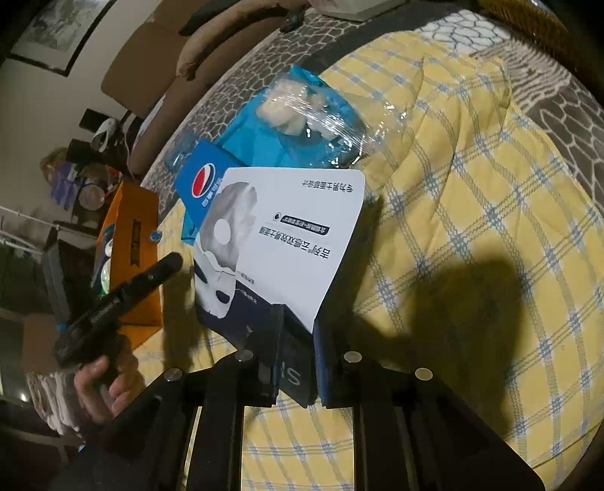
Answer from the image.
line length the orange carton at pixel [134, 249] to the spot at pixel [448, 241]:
0.421 m
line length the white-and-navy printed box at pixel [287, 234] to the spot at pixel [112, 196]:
1.556 m
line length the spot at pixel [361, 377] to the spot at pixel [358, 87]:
0.247 m
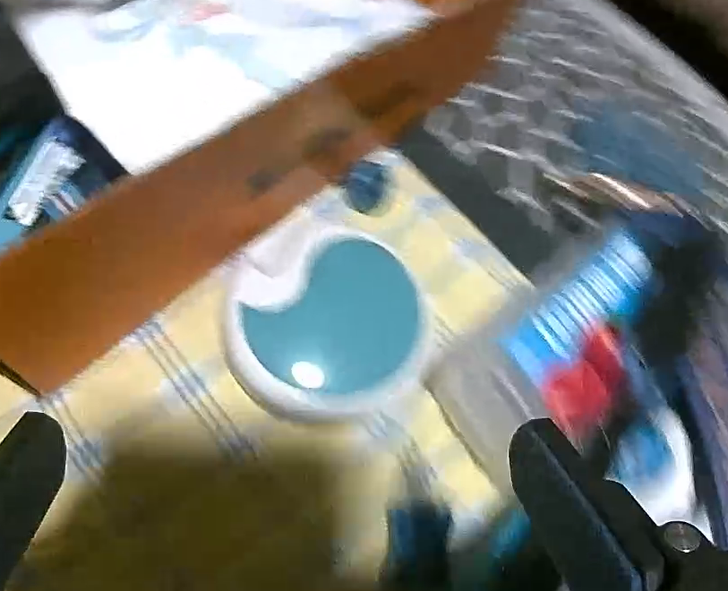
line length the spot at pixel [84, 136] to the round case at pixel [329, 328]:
0.114 m
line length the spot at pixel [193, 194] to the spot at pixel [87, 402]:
0.089 m
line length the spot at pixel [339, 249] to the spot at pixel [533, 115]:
0.168 m
